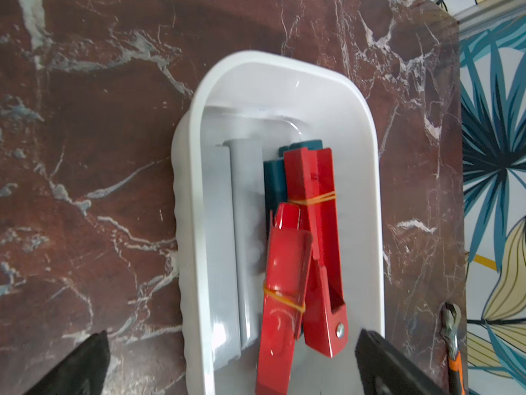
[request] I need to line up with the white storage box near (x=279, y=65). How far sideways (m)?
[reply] Roughly 0.029 m right for the white storage box near (x=279, y=65).
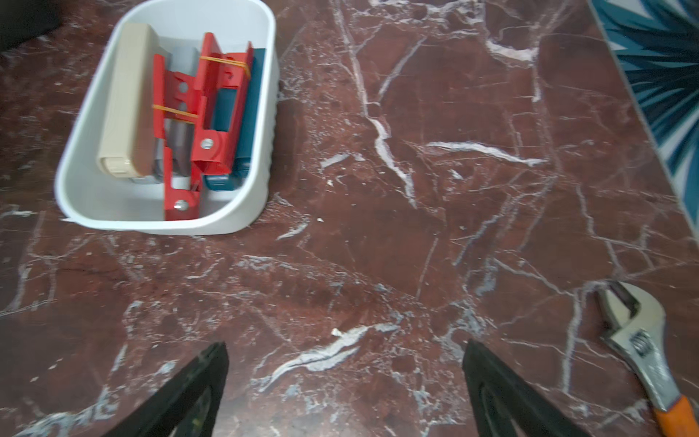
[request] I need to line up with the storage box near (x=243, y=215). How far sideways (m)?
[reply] Roughly 0.088 m left for the storage box near (x=243, y=215).
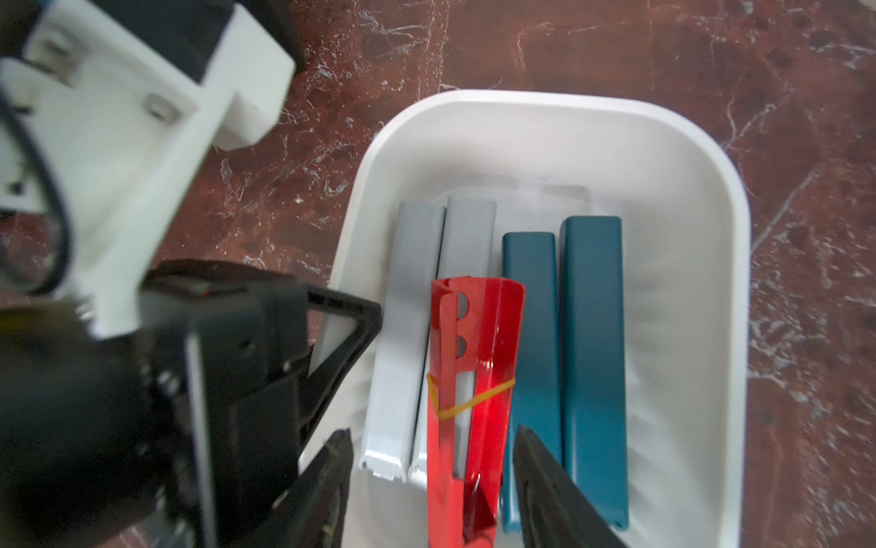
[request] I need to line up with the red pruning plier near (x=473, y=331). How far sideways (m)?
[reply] Roughly 0.019 m right for the red pruning plier near (x=473, y=331).
